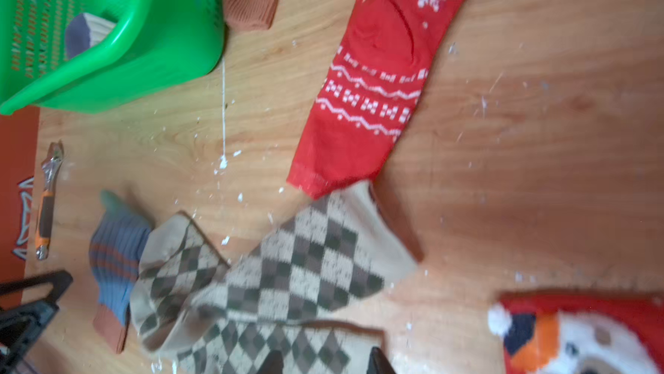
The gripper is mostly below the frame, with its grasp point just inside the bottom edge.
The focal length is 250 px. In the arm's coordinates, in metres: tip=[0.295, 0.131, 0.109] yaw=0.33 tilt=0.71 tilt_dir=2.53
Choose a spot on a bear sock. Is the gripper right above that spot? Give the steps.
Bear sock: pixel (596, 370)
Where the gripper would land: (390, 307)
Offset right in the picture ≈ 0.104 m
Offset up in the picture ≈ -0.014 m
Picture right, in the arm's axes = (cos(yaw), sin(yaw)) = (cos(0.33), sin(0.33)) = (0.946, 0.324)
Picture up, in the arm's axes = (-sin(yaw), cos(yaw)) = (-0.324, 0.946)
Move = offset right × picture right + offset up × picture up = 0.104 × (0.946, 0.324) + (-0.014) × (-0.324, 0.946) = (0.103, 0.020) m
Goal = tip + move = (0.295, 0.131) + (0.103, 0.020) = (0.398, 0.151) m
Length of the move = √(0.103² + 0.020²) = 0.105 m
Lined up (within 0.02 m)? 0.105 ≥ 0.02, so no
